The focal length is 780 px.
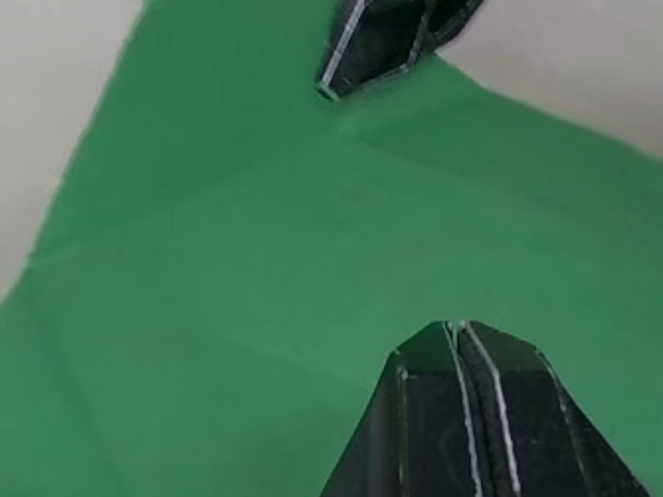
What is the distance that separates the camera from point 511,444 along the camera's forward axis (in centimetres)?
6.5

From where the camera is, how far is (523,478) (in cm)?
6.3

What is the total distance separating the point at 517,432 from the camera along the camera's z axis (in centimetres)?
6.6

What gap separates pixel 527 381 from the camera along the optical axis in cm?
7.2

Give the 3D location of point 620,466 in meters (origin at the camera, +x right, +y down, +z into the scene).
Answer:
(0.026, 0.019, 0.066)

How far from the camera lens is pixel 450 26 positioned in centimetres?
14.3

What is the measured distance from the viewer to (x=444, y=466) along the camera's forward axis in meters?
0.06

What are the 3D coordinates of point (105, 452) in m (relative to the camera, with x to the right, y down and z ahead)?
(-0.030, 0.027, 0.104)

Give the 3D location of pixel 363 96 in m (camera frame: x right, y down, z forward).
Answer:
(0.006, -0.028, 0.147)

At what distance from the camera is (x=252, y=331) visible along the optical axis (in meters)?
0.12

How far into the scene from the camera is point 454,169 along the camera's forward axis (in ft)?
0.49

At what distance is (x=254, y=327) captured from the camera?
12.1 centimetres
